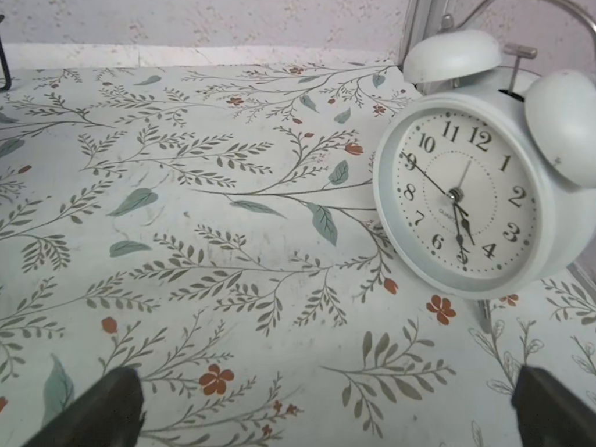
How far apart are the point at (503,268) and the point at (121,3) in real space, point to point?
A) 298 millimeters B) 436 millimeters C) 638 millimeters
B) 436 millimeters
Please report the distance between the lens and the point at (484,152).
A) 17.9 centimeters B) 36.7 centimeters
A) 17.9 centimeters
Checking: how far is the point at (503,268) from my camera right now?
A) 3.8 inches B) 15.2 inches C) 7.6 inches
C) 7.6 inches
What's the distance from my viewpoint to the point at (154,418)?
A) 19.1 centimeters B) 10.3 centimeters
A) 19.1 centimeters
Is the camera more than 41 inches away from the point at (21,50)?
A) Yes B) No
B) No
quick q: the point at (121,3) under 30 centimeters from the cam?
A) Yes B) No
B) No
